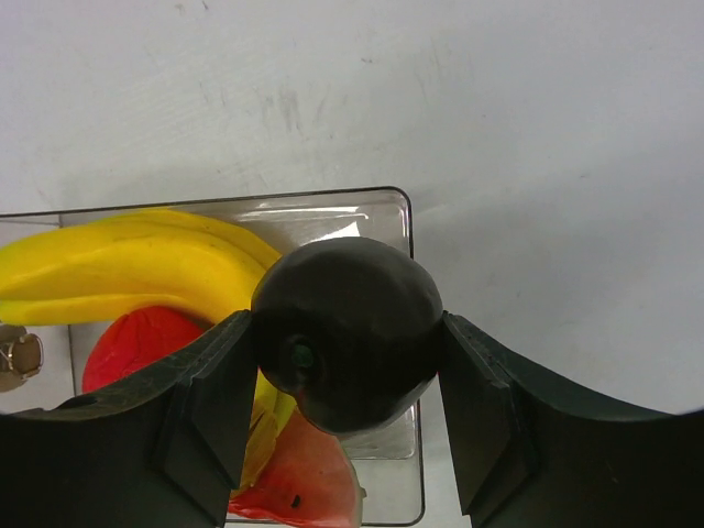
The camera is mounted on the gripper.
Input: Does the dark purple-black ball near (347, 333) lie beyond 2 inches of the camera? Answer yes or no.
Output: yes
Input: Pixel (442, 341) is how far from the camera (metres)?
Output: That's 0.133 metres.
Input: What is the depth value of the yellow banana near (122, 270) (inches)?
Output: Close to 7.9 inches.
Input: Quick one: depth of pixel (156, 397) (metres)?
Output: Looks like 0.074 metres.
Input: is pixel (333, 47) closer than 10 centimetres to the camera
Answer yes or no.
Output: no
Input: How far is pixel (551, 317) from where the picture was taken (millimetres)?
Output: 243 millimetres, roughly.
